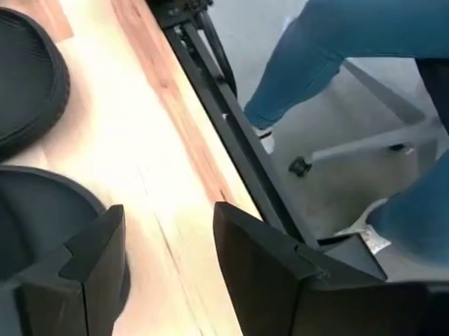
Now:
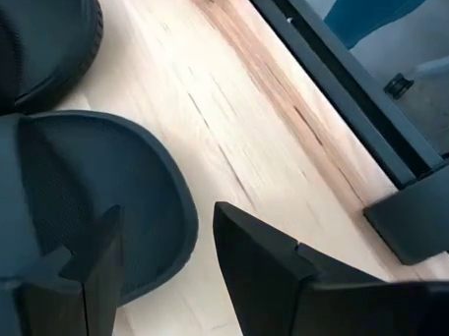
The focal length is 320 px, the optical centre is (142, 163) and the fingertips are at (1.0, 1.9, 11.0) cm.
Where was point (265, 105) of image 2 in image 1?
[197, 185]
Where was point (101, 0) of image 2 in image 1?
[72, 73]
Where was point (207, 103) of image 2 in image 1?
[150, 175]
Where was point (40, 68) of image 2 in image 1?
[5, 124]
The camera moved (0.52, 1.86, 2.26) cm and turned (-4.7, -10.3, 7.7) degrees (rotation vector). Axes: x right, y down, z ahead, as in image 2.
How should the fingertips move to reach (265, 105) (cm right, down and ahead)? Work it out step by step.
Match in image 1: (197, 185)
Lens distortion: small
With the camera's turn undone = (197, 185) rotated by (4.7, 10.3, -7.7) degrees = (259, 147)
Shift in y = 147 - 105 = 42 px
Pixels from centre = 147 - 163 = -16 px
Depth = (focal length * move down - pixels from centre * move ahead) / shift = (320 * 1.86 - (-16) * 2.26) / 42 = (595.2 - (-36.16)) / 42 = 631.36 / 42 = 15.0 cm
Right of the camera = (x - centre x) * depth / focal length = (265 - 142) * 15.0 / 320 = 5.8 cm
Down from the camera = (y - centre y) * depth / focal length = (105 - 163) * 15.0 / 320 = -2.7 cm
Offset = (right, down, depth) - fingertips = (5.8, -2.7, 15.0) - (1.0, 1.9, 11.0) = (4.8, -4.6, 4.0) cm
Between the fingers? no
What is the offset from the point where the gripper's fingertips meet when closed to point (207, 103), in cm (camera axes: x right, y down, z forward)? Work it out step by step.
Match in image 1: (150, 175)
Lens distortion: small
With the camera's turn undone = (150, 175) rotated by (4.7, 10.3, -7.7) degrees = (208, 144)
Shift in y = 144 - 103 = 41 px
Pixels from centre = 144 - 163 = -19 px
Depth = (focal length * move down - pixels from centre * move ahead) / shift = (320 * 1.86 - (-19) * 2.26) / 41 = (595.2 - (-42.94)) / 41 = 638.14 / 41 = 15.6 cm
Right of the camera = (x - centre x) * depth / focal length = (207 - 142) * 15.6 / 320 = 3.2 cm
Down from the camera = (y - centre y) * depth / focal length = (103 - 163) * 15.6 / 320 = -2.9 cm
Offset = (right, down, depth) - fingertips = (3.2, -2.9, 15.6) - (1.0, 1.9, 11.0) = (2.2, -4.8, 4.6) cm
Between the fingers? no
